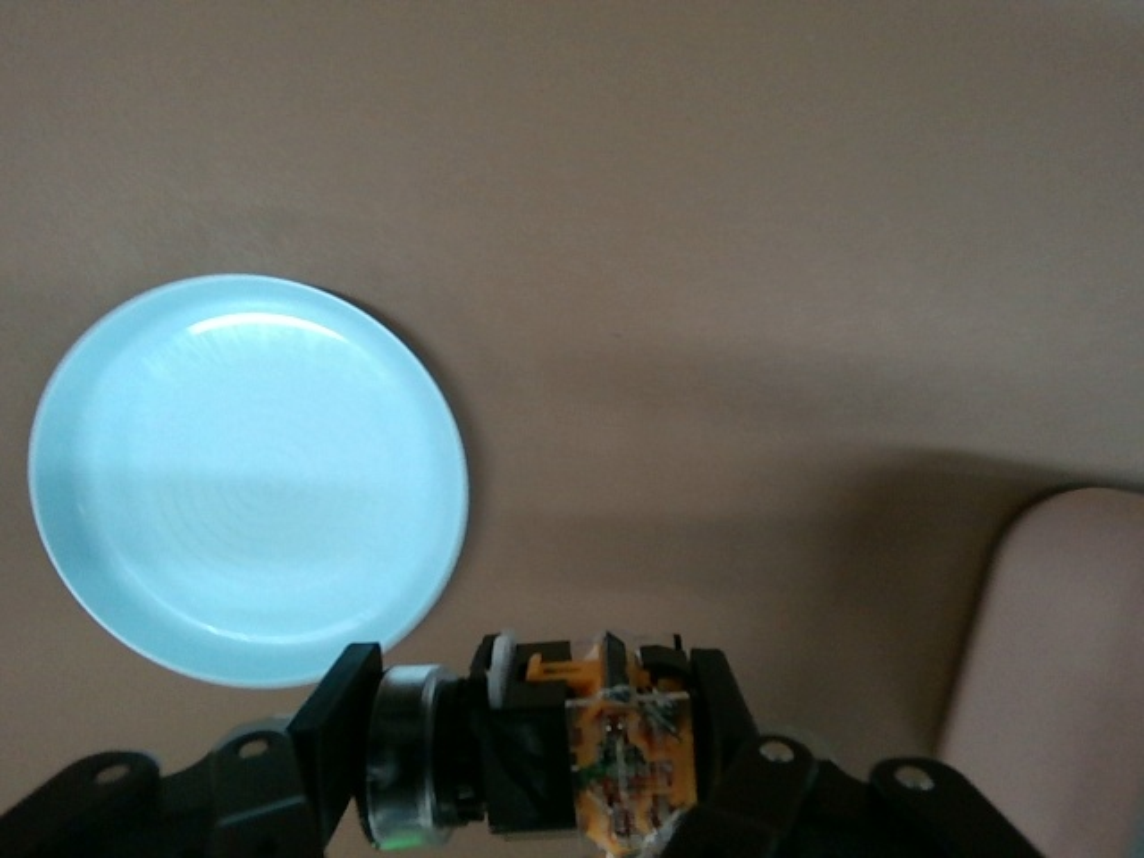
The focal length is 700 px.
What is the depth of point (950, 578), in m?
0.359
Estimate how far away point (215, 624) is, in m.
0.320
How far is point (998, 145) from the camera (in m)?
0.326
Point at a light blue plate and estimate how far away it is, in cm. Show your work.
Position in the image: (247, 481)
Endpoints: (29, 480), (465, 480)
Apparent size = 465 − 29 = 436 px
Actual size ≈ 18.4 cm
Depth = focal length × actual size / apparent size = 700 × 18.4 / 436 = 29.5 cm
